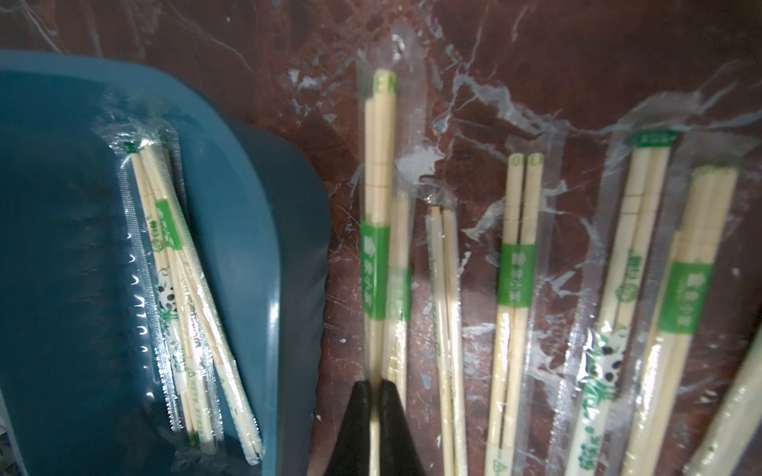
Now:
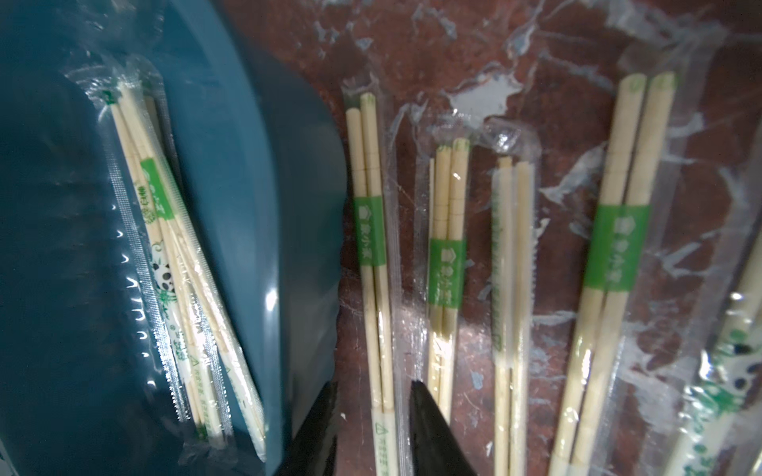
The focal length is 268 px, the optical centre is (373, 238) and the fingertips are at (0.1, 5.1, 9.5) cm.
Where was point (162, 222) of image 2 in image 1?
[169, 251]
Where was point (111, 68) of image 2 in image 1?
[134, 125]
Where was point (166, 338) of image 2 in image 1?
[165, 353]
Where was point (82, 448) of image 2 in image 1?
[81, 454]
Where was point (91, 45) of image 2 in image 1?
[116, 110]
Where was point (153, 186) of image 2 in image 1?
[165, 222]
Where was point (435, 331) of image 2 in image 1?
[391, 341]
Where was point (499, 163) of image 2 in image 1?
[430, 210]
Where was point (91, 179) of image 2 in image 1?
[107, 213]
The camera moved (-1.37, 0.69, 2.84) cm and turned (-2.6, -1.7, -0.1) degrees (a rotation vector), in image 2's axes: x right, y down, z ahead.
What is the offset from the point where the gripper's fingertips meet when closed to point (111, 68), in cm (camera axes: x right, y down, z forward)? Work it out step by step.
In image 1: (134, 125)
Lens distortion: small
Corrected for the turn = (134, 125) rotated by (2.6, 1.7, 0.1) degrees = (144, 113)
Parallax in y = 113 − 68 = 45 px
Pixels from centre = 113 − 238 = -125 px
Depth = (focal length × move down − pixels from centre × move ahead) ÷ parallax = (268 × 0.69 − (-125) × 2.84) ÷ 45 = (184.92 − (-355)) ÷ 45 = 539.92 ÷ 45 = 12.0 cm
Right of the camera ≈ -11.8 cm
Down from the camera ≈ -7.2 cm
Offset = (right, down, depth) − fingertips = (-11.8, -7.2, 12.0) − (0.1, 5.1, 9.5) = (-11.9, -12.3, 2.5) cm
Would closing now pinch that exact spot? no
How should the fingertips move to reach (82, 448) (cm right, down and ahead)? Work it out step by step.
In image 1: (81, 454)
Lens distortion: small
Corrected for the turn = (81, 454) rotated by (2.6, 1.7, 0.1) degrees = (107, 428)
Parallax in x = 107 − 82 = 25 px
Pixels from centre = 107 − 373 = -266 px
Depth = (focal length × move right − pixels from centre × move ahead) ÷ parallax = (268 × (-1.37) − (-266) × 2.84) ÷ 25 = (-367.16 − (-755.44)) ÷ 25 = 388.28 ÷ 25 = 15.5 cm
Right of the camera ≈ -16.9 cm
Down from the camera ≈ 11.4 cm
Offset = (right, down, depth) − fingertips = (-16.9, 11.4, 15.5) − (0.1, 5.1, 9.5) = (-17.0, 6.3, 6.0) cm
Would closing now pinch that exact spot? no
